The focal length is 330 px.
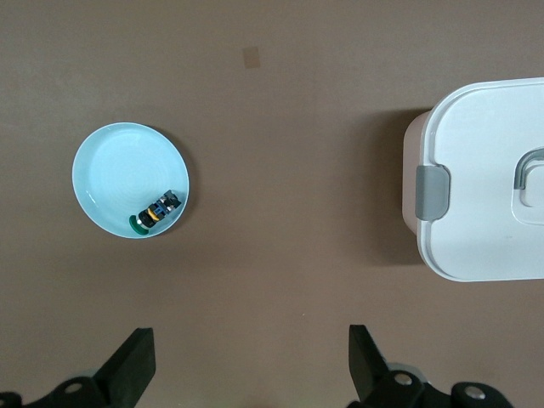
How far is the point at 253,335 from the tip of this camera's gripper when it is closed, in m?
0.47

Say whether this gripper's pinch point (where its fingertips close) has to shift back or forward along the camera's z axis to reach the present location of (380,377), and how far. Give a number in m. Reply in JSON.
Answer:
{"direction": "back", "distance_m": 0.053}

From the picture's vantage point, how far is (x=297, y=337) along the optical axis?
23.54 inches

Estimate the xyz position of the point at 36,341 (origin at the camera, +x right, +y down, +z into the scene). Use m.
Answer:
(-0.439, 0.247, 0.603)

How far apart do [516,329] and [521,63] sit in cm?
45.3

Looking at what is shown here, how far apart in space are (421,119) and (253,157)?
0.25 metres

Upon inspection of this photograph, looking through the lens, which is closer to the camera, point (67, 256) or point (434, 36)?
point (434, 36)

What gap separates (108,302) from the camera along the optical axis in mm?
584

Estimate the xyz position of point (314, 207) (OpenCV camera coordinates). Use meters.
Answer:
(0.065, 0.000, 0.544)

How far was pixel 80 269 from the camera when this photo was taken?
1.871ft

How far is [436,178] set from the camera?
0.37 meters

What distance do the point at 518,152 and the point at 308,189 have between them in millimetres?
279

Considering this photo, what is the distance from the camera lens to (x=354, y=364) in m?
0.14

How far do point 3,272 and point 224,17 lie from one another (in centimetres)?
56.9

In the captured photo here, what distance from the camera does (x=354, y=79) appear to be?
499 mm

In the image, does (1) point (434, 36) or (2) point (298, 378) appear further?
(2) point (298, 378)

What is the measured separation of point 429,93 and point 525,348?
498 millimetres

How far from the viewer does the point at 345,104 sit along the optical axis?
0.51 meters

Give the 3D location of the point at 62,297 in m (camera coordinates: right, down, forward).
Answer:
(-0.379, 0.161, 0.583)

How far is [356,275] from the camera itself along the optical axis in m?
0.57

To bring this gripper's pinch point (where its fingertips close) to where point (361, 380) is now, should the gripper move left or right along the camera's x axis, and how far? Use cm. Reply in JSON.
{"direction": "right", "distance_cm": 4.4}

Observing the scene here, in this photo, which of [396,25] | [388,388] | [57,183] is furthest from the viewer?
[57,183]

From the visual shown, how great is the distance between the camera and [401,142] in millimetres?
519

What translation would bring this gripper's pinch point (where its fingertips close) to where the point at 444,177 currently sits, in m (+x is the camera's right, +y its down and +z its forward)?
(0.204, -0.097, 0.209)

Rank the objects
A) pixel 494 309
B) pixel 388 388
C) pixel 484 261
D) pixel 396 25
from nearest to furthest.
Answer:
pixel 388 388 < pixel 484 261 < pixel 396 25 < pixel 494 309

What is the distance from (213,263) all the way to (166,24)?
381 mm

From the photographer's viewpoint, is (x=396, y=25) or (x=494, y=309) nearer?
(x=396, y=25)
